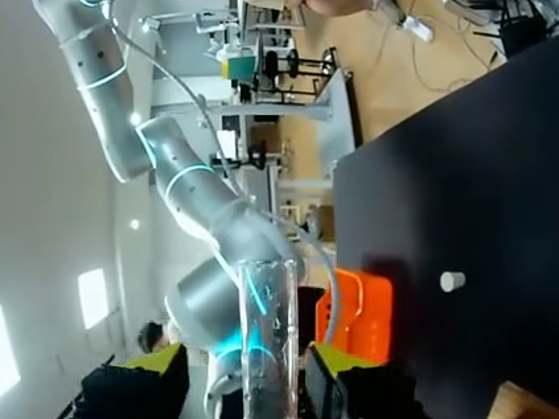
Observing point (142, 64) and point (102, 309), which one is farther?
point (142, 64)

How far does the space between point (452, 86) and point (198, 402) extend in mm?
6146

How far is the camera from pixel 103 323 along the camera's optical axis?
8.857 feet

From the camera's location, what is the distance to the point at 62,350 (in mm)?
1720

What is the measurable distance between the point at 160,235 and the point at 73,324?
294.6 cm

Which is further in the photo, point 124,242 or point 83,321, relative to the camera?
point 124,242

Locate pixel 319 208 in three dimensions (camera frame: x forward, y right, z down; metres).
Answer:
(2.307, 0.328, -0.013)

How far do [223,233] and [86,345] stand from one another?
9.837ft

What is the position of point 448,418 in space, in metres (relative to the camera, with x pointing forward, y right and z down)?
(0.232, 0.227, 0.249)

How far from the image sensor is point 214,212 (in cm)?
38.0

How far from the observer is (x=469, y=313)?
24.8cm

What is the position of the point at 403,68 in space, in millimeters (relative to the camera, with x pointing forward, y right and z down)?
(1399, 750, -847)

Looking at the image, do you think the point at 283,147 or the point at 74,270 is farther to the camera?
the point at 283,147

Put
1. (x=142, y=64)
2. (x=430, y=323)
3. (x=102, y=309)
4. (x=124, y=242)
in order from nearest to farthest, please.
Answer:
(x=430, y=323)
(x=102, y=309)
(x=124, y=242)
(x=142, y=64)

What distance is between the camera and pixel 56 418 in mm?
1262

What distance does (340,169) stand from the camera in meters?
0.639

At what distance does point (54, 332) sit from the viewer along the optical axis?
168.2 cm

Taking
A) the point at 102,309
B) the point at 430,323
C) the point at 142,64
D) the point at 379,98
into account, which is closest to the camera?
the point at 430,323

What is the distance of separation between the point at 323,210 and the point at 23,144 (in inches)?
100.13

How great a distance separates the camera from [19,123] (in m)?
1.405

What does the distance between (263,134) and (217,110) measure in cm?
305.5

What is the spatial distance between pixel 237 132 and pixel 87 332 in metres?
4.130

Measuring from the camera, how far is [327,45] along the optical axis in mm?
2493
